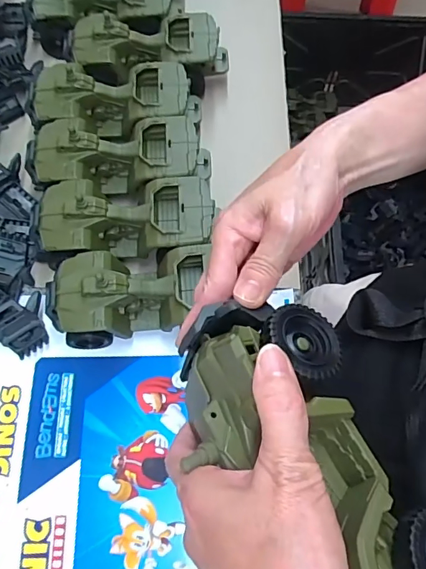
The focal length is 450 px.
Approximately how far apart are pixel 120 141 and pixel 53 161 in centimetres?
10.2

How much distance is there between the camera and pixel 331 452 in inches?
9.35

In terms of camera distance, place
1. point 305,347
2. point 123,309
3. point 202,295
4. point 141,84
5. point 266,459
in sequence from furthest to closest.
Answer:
point 141,84 > point 123,309 > point 202,295 > point 305,347 > point 266,459

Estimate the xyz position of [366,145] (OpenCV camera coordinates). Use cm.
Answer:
(9.3, -8.4, 27.7)

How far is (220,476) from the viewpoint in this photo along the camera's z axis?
20.4 centimetres

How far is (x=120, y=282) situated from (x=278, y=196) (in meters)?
0.207

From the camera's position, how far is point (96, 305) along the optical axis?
0.418 metres

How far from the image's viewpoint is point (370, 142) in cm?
27.7

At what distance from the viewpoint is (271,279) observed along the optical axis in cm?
26.1

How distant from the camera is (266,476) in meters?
0.188

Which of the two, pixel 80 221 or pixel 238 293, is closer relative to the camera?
pixel 238 293

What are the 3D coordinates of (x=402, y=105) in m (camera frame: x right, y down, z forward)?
(0.117, -0.110, 0.281)

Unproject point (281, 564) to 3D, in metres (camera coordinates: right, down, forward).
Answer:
(0.024, 0.099, 0.161)

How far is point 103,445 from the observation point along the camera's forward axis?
0.436 m

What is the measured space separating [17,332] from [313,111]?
1.154 m

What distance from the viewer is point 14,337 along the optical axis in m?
0.446

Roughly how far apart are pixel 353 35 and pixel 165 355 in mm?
1092

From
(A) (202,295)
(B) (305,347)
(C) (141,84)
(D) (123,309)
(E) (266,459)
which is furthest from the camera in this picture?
(C) (141,84)

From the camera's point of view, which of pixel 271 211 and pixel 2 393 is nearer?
pixel 271 211

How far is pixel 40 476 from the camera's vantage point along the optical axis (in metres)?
0.424

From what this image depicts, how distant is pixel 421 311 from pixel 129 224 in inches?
11.47

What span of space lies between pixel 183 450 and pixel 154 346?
0.240m

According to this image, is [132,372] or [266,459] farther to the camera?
[132,372]
